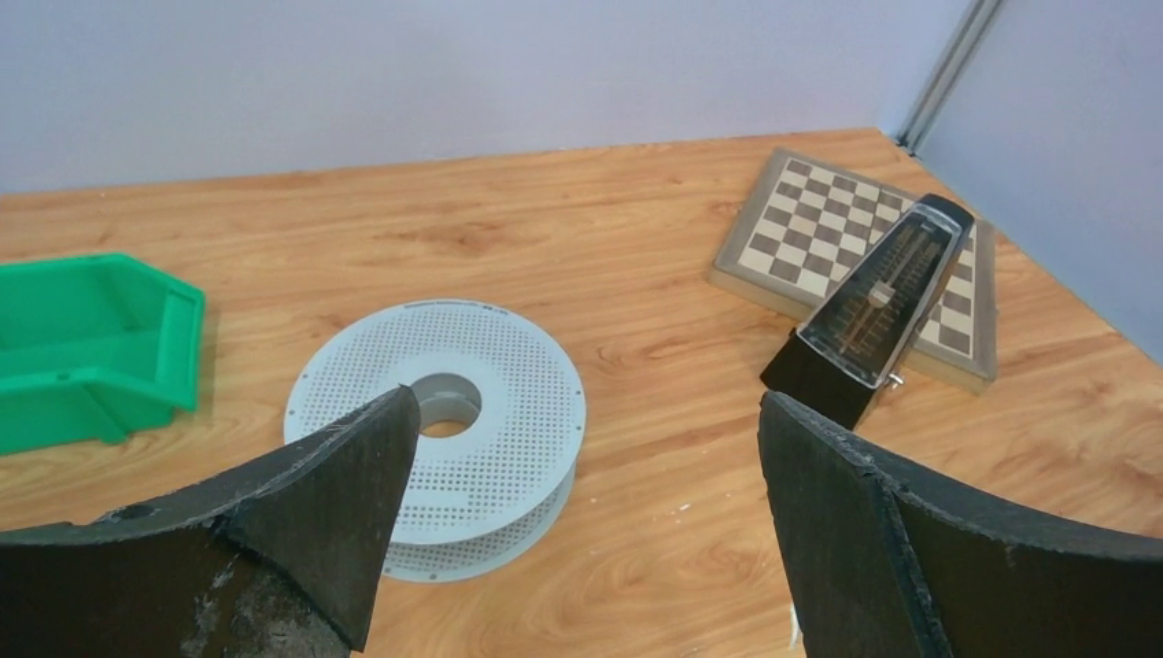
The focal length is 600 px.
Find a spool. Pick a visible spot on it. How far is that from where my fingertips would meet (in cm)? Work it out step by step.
Where the fingertips would meet: at (586, 404), depth ≈ 14.9 cm
Spool: at (486, 369), depth ≈ 42.8 cm
Ahead = object depth - fingertip depth = 42.8 - 14.9 = 27.9 cm
Right of the fingertips ≈ -7.5 cm
Down from the fingertips ≈ 0.8 cm
Distance = √(ahead² + right² + down²) = √(27.9² + (-7.5)² + 0.8²) = 28.9 cm
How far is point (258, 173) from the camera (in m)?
0.648
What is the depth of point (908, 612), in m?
0.079
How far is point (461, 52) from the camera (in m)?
0.630
